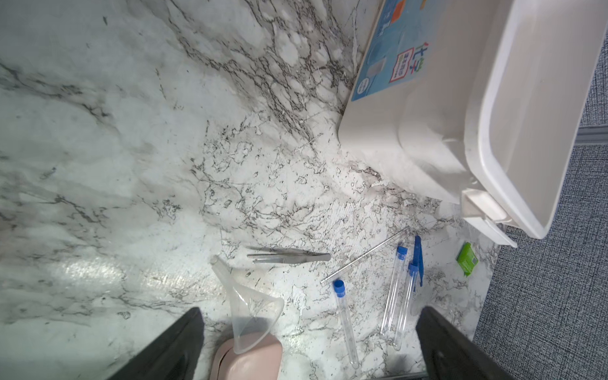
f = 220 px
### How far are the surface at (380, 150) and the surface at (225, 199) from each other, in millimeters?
168 millimeters

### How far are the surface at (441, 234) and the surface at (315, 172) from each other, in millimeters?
346 millimeters

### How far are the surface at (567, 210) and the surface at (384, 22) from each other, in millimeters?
803 millimeters

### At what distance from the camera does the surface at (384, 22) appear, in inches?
10.5 inches

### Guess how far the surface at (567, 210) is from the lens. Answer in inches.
24.4 inches

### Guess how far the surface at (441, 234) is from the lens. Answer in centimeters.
45.5 centimeters

